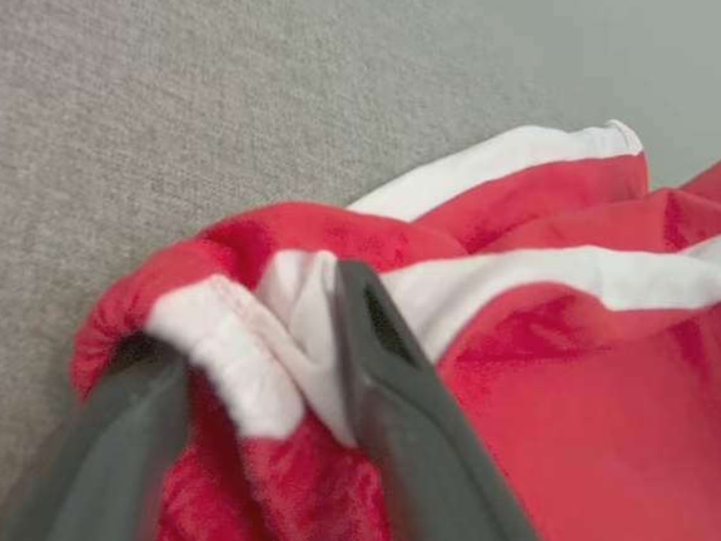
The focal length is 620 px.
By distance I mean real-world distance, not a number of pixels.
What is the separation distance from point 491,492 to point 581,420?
108 mm

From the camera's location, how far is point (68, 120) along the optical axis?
0.354ft

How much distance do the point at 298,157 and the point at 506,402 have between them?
0.073m

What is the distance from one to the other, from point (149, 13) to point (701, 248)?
16.8 centimetres

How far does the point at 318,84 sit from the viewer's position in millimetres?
165

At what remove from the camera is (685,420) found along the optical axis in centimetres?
19.7

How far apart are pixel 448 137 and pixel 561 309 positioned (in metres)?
0.073

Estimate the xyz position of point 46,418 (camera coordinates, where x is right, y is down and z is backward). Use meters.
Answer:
(-0.046, 0.022, -0.090)

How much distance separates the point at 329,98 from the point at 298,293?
0.084m

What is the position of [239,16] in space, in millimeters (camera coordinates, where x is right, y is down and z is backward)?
(-31, -66, -155)

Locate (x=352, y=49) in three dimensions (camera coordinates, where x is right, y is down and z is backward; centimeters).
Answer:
(-0.2, -6.7, -18.5)

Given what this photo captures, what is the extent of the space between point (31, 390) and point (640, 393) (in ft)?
0.522

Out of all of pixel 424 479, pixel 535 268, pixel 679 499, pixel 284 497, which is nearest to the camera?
pixel 424 479

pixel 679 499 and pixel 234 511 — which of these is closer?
pixel 234 511

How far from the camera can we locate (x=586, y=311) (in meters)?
0.155

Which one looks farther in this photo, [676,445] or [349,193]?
[676,445]

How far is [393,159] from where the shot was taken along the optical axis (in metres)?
0.174

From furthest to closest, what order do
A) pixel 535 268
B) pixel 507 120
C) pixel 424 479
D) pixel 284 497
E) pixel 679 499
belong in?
pixel 507 120, pixel 679 499, pixel 535 268, pixel 284 497, pixel 424 479

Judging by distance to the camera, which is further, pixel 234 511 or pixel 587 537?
pixel 587 537

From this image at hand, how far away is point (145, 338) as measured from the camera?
8.4 cm

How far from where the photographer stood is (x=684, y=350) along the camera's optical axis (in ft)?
0.696

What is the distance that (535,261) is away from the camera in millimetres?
142

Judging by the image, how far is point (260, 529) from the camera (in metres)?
0.093
